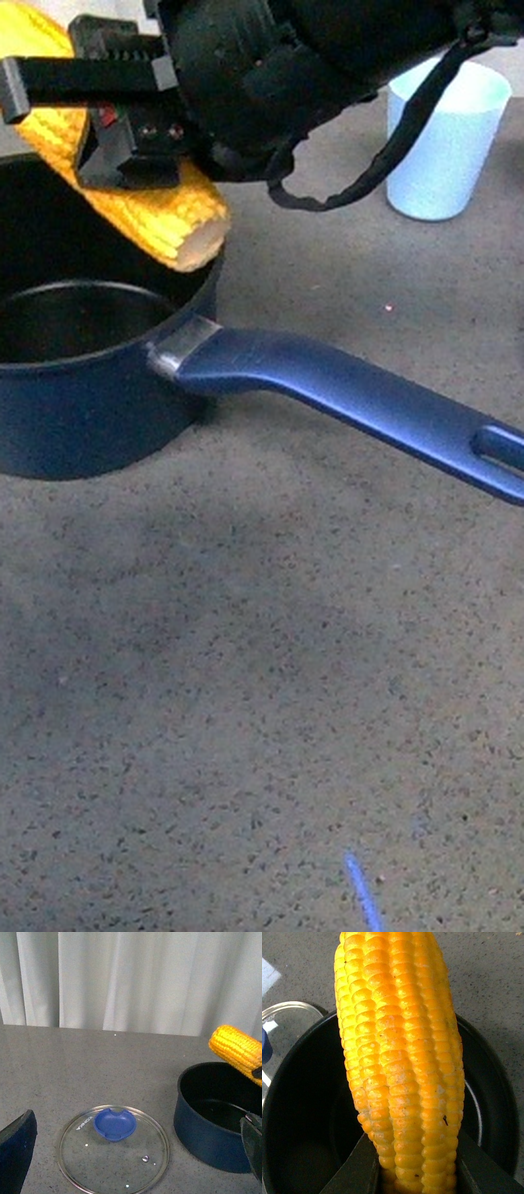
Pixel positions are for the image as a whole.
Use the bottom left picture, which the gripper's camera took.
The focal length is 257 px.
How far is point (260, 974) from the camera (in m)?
0.619
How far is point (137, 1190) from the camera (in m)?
0.330
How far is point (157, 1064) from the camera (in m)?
0.600
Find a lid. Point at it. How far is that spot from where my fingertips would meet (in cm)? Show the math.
Where the fingertips would meet: at (135, 1121), depth ≈ 10.2 cm
Lid: at (114, 1157), depth ≈ 37.4 cm
Ahead = object depth - fingertip depth = 37.4 - 10.2 = 27.2 cm
Right of the fingertips ≈ -0.7 cm
Down from the fingertips ≈ 11.1 cm
Distance = √(ahead² + right² + down²) = √(27.2² + (-0.7)² + 11.1²) = 29.4 cm
